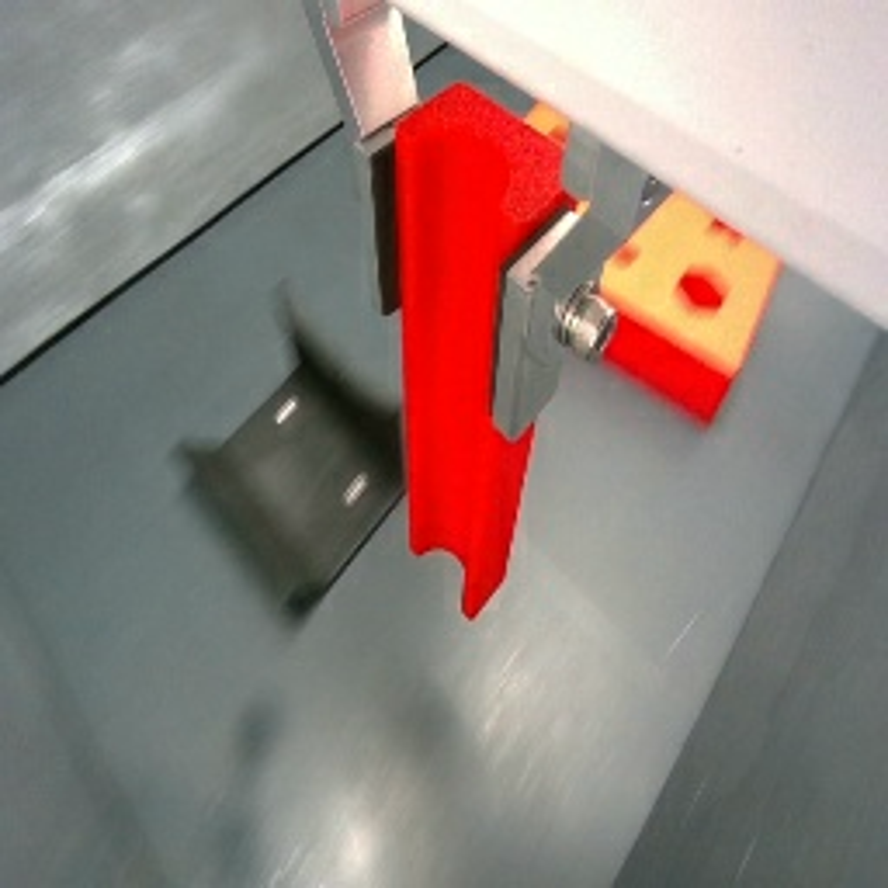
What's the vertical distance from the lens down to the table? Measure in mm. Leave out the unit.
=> 335
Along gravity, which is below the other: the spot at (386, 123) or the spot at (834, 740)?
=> spot at (834, 740)
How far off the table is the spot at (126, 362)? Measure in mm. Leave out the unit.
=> 0
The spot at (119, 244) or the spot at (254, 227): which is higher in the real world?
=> spot at (119, 244)
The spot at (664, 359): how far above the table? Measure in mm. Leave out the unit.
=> 32
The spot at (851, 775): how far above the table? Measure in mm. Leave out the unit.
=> 65
